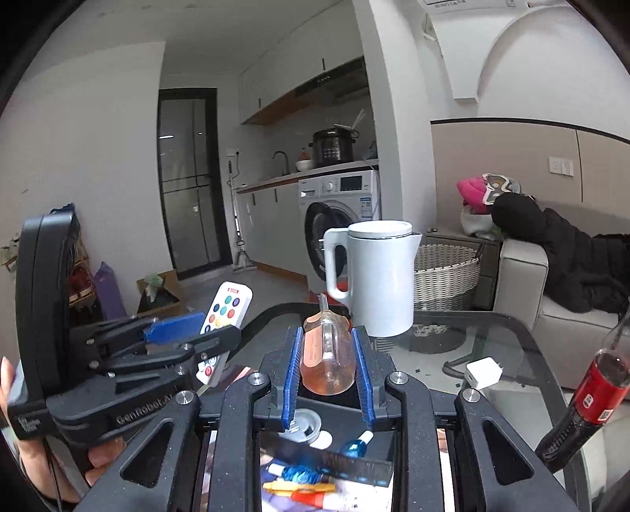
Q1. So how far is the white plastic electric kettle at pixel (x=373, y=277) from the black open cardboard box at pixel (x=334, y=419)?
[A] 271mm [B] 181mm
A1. A

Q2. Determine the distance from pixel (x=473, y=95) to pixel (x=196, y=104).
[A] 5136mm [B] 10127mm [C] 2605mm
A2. C

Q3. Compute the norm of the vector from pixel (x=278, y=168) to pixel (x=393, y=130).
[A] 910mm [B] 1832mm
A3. B

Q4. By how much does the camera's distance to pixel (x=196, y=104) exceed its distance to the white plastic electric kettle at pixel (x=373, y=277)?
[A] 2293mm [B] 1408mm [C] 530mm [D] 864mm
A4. B

